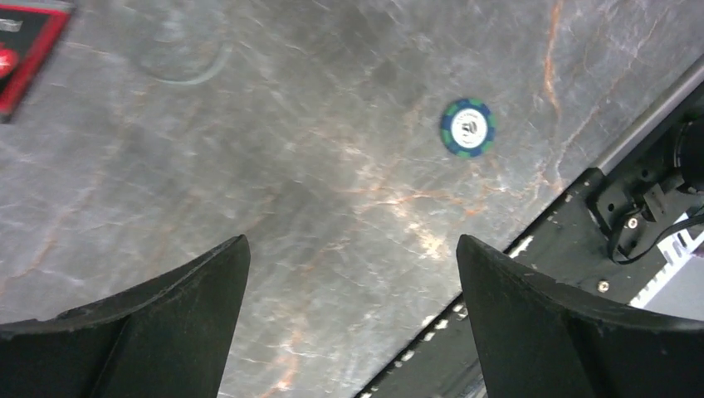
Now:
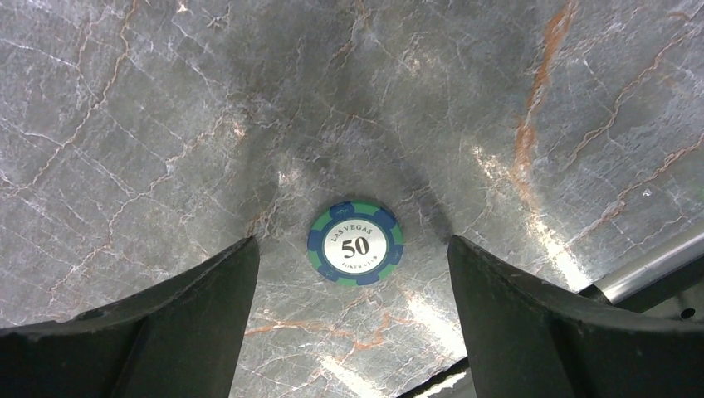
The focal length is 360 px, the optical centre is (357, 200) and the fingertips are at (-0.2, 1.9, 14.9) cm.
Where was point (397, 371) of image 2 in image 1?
[490, 236]
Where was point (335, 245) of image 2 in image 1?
[458, 127]
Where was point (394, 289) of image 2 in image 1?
[488, 164]
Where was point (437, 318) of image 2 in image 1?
[514, 188]
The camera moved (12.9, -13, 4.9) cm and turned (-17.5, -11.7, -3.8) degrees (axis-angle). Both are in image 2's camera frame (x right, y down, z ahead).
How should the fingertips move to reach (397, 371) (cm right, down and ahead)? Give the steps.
Match in image 1: (490, 236)
Lens distortion: small
Without the rotation = (490, 236) rotated by (17.5, 11.7, 3.8) degrees = (585, 135)
Disparity in y = 135 - 371 = -236 px
Pixels from centre = 135 - 200 = -65 px
Depth = (focal length × move down - pixels from centre × move ahead) / disparity = (360 × (-13) - (-65) × 4.9) / (-236) = (-4680 - (-318.5)) / (-236) = -4361.5 / (-236) = 18.5 cm
Right of the camera = (x - centre x) × depth / focal length = (397 - 357) × 18.5 / 360 = 2.1 cm
Down from the camera = (y - centre y) × depth / focal length = (371 - 200) × 18.5 / 360 = 8.8 cm
From the fingertips = (right, down, depth) - fingertips = (2.1, 8.8, 18.5) - (-0.2, 1.9, 14.9) = (2.3, 6.9, 3.6) cm
Between the fingers? no
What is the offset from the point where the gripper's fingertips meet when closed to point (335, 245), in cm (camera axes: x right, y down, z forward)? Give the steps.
Match in image 1: (458, 127)
Lens distortion: small
Without the rotation = (458, 127) rotated by (17.5, 11.7, 3.8) degrees = (573, -1)
Disparity in y = -1 - 245 = -246 px
Pixels from centre = -1 - 200 = -201 px
Depth = (focal length × move down - pixels from centre × move ahead) / disparity = (360 × (-13) - (-201) × 4.9) / (-246) = (-4680 - (-984.9)) / (-246) = -3695.1 / (-246) = 15.0 cm
Right of the camera = (x - centre x) × depth / focal length = (335 - 357) × 15.0 / 360 = -0.9 cm
Down from the camera = (y - centre y) × depth / focal length = (245 - 200) × 15.0 / 360 = 1.9 cm
From the fingertips = (right, down, depth) - fingertips = (-0.9, 1.9, 15.0) - (-0.2, 1.9, 14.9) = (-0.7, 0.0, 0.1) cm
Between the fingers? yes
